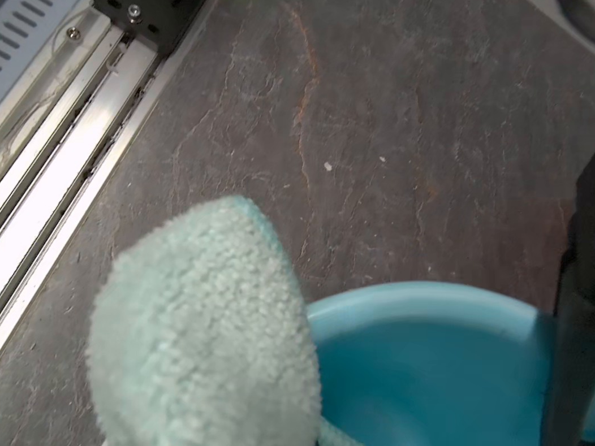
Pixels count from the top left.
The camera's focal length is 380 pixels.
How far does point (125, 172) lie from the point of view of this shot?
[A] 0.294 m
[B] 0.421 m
[A]
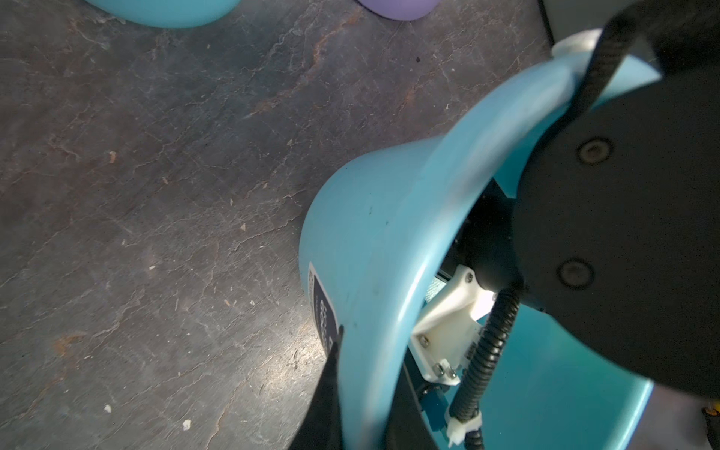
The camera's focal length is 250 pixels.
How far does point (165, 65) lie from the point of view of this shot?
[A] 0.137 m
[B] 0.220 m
[B]
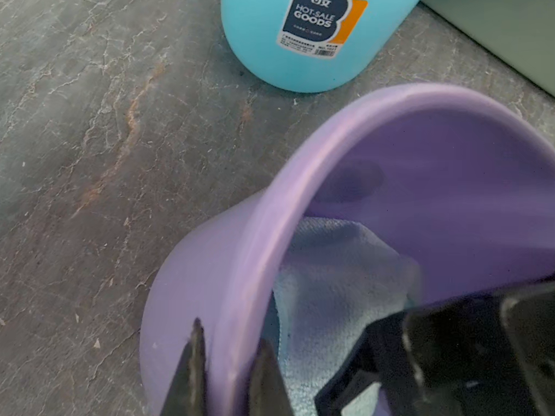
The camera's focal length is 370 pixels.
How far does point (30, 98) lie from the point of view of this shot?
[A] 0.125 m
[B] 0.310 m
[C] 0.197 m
[B]
